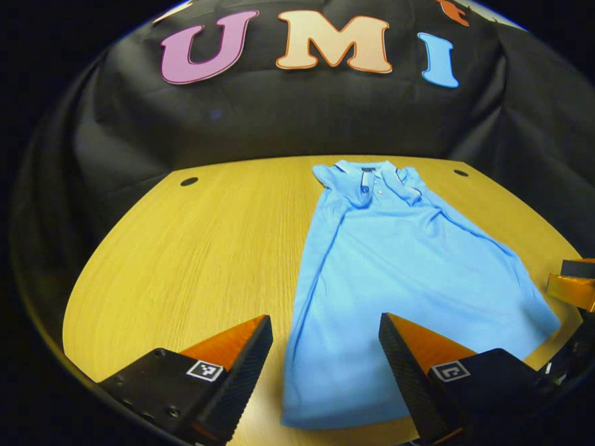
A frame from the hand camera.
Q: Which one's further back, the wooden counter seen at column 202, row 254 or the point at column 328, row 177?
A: The point at column 328, row 177
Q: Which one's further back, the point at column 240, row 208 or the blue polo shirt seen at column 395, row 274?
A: The point at column 240, row 208
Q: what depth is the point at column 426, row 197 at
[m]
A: About 0.353 meters
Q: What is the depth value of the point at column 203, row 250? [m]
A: About 0.299 meters
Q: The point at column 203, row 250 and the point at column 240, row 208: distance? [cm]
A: About 12.4 centimeters
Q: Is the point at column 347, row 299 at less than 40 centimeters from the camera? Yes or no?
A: Yes
